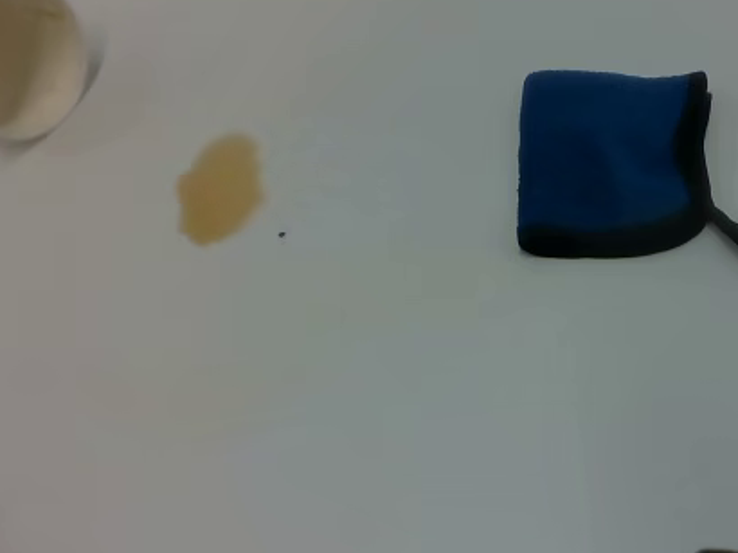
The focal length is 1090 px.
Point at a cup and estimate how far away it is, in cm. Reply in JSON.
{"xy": [22, 60], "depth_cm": 64.1}
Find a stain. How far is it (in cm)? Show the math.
Pixel: (220, 190)
Edges: (177, 193), (263, 185)
Size in pixels = √((263 - 177)² + (193 - 185)²) = 86 px
True size ≈ 4.8 cm
Distance = focal length × true size / size in pixels = 1090 × 4.8 / 86 = 60.8 cm
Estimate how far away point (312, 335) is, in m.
0.56
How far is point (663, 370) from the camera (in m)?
0.54
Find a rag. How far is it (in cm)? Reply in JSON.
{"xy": [609, 163], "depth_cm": 60.0}
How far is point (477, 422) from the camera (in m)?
0.53
